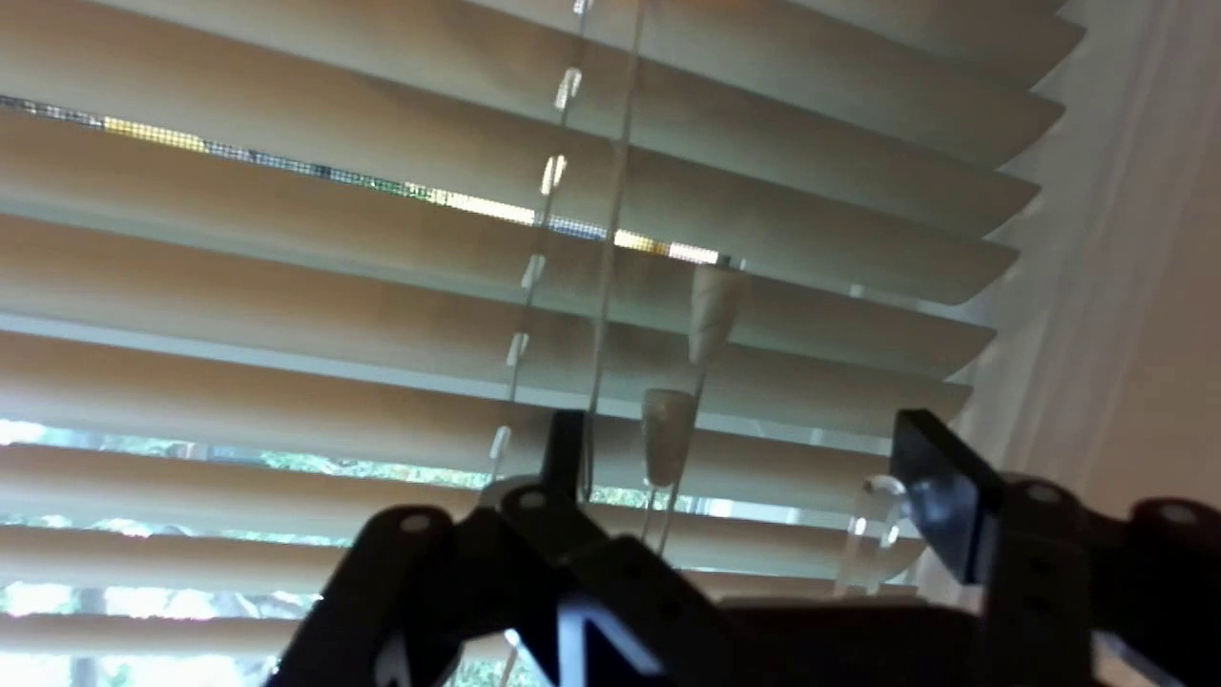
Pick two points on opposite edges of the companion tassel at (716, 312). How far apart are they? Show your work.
Physical size ~ 2.2 cm
Edges: (711, 359), (721, 267)
Size in the image = sqrt((721 - 711)**2 + (359 - 267)**2) = 93 px
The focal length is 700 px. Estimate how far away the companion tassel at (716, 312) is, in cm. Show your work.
Distance = focal length * physical size / size in the image = 700 * 2.2 / 93 = 16.6 cm
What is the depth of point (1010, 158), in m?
0.180
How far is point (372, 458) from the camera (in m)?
0.159
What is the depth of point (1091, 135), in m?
0.175
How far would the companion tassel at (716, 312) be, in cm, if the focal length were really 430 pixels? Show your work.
Distance = focal length * physical size / size in the image = 430 * 2.2 / 93 = 10.2 cm
